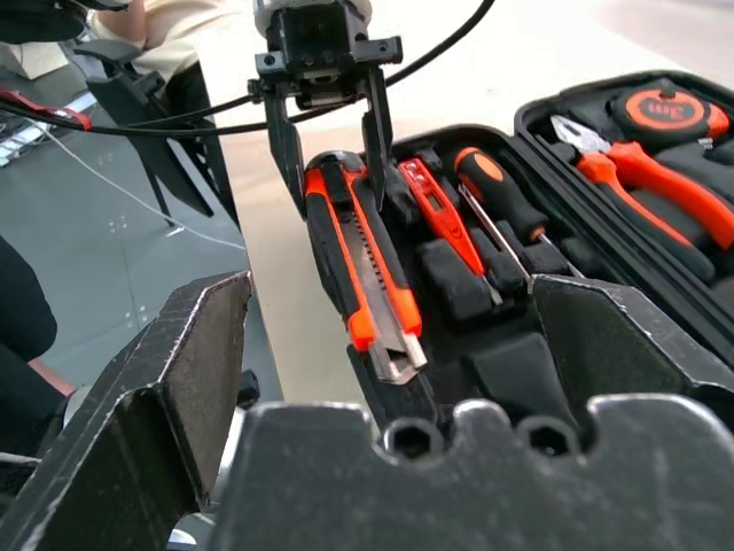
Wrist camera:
Q1. Estimate the true distance between the screwdriver at (498, 191) and the spot at pixel (571, 141).
A1. about 6.6 cm

Q2. Estimate the true distance between the spot at pixel (554, 231) and the spot at pixel (712, 532).
A2. about 22.4 cm

Q3. Estimate the true distance between the spot at pixel (133, 365) and the spot at pixel (562, 342).
A3. about 7.7 cm

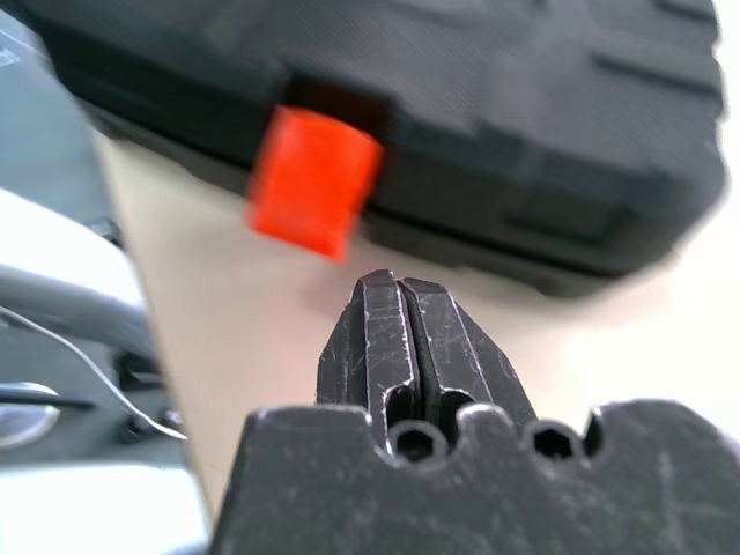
Q4. Estimate the true distance between the spot at pixel (454, 408) and the spot at pixel (584, 244).
A4. about 10.1 cm

Q5. Estimate the true distance between the spot at pixel (357, 335) and the latch at (313, 180).
A5. about 6.7 cm

Q6. Estimate the true distance between the spot at pixel (41, 281) and the spot at pixel (703, 44).
A6. about 44.5 cm

